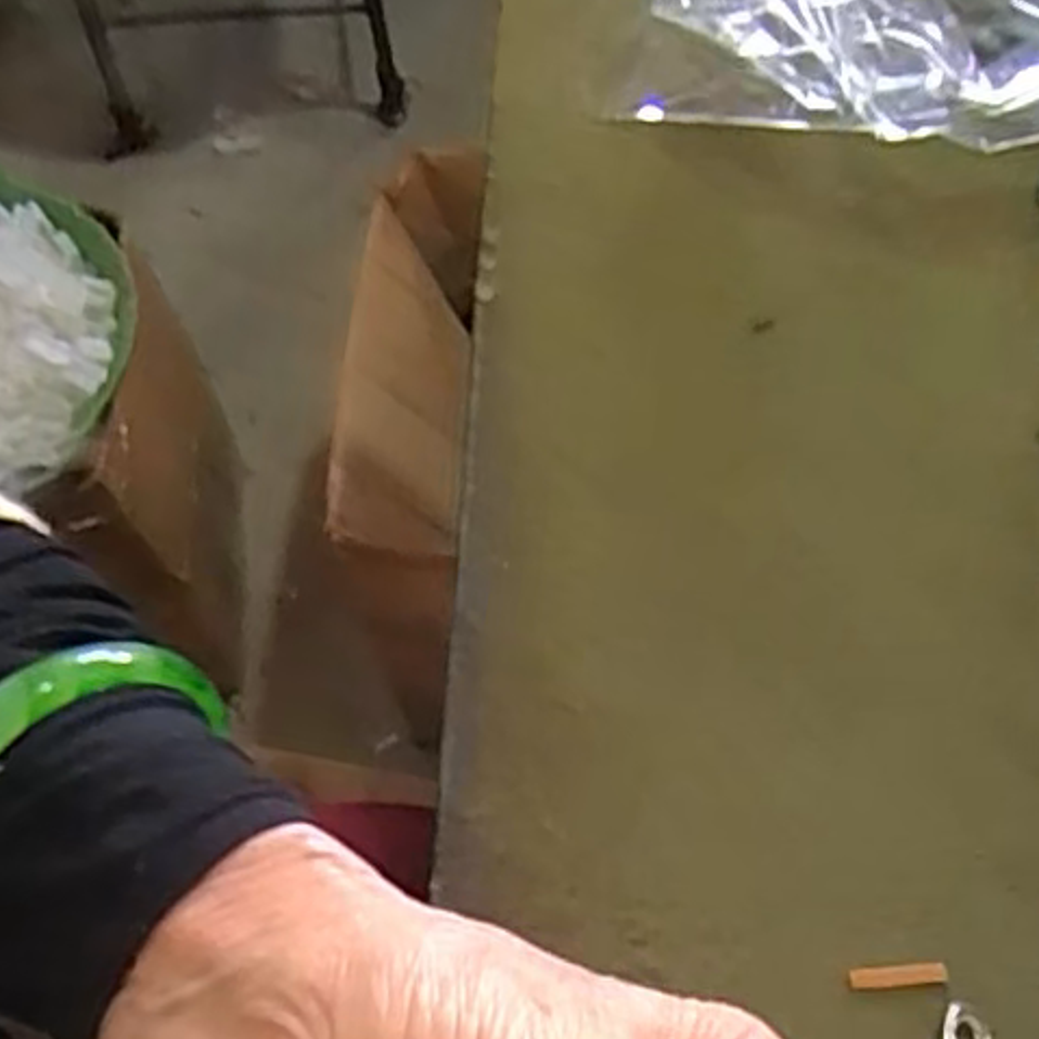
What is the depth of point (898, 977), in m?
0.269
